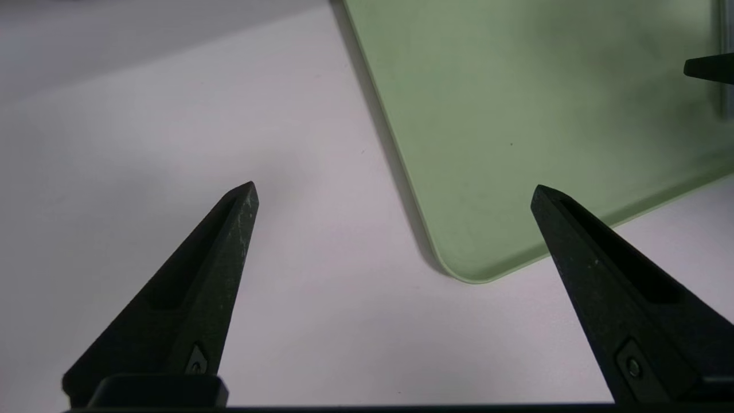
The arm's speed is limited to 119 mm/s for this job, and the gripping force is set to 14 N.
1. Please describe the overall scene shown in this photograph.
The photograph shows a pale, slightly pinkish-white surface with a shallow, light green tray extending beyond the upper right of the frame. Two dark gripper fingers reach in from the lower left and lower right. Part of a dark object is visible at the right edge, above the tray.
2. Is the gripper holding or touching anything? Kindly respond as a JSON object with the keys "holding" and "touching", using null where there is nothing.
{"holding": null, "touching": null}
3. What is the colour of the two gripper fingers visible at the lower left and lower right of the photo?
Black
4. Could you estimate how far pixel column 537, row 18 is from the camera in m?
0.282
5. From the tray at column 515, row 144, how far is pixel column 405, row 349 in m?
0.173
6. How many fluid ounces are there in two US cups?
16 US fluid ounces
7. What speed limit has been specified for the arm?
119 mm/s
